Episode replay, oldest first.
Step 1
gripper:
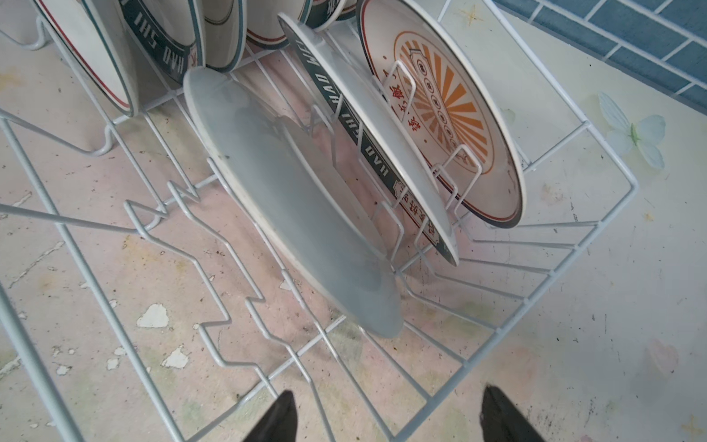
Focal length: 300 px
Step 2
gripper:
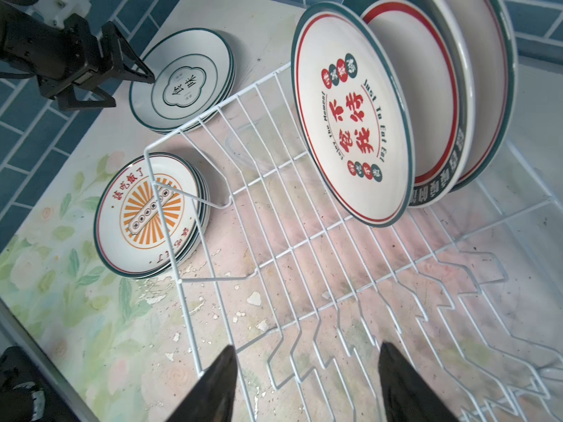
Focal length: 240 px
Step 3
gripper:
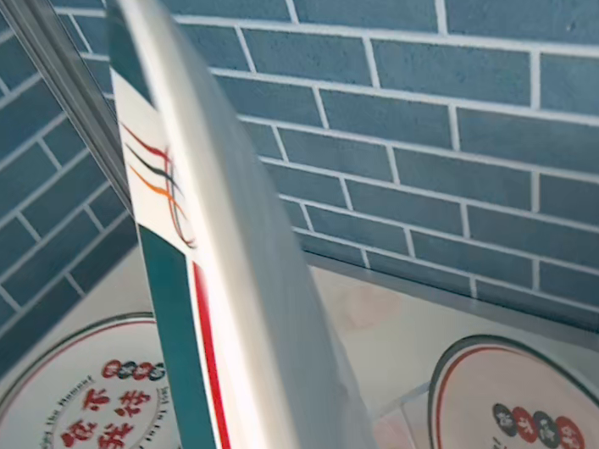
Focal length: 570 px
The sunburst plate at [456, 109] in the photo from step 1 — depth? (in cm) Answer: 17.8 cm
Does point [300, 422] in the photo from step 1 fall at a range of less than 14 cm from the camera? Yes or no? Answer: no
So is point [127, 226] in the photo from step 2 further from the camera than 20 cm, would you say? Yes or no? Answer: yes
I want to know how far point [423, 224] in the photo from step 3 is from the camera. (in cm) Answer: 52.2 cm
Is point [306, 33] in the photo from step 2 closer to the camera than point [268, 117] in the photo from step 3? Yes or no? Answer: yes
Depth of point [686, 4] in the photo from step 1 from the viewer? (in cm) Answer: 32.9 cm
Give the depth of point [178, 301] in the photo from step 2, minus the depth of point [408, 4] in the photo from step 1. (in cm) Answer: 21.2 cm
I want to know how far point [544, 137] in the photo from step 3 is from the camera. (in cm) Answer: 39.5 cm
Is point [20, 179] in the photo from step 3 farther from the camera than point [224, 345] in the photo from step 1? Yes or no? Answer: yes
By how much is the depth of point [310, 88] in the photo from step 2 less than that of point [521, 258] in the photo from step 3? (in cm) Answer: 18.8 cm
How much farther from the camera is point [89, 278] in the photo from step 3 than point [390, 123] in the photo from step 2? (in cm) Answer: 56.8 cm
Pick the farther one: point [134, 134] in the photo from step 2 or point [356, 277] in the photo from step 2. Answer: point [134, 134] in the photo from step 2
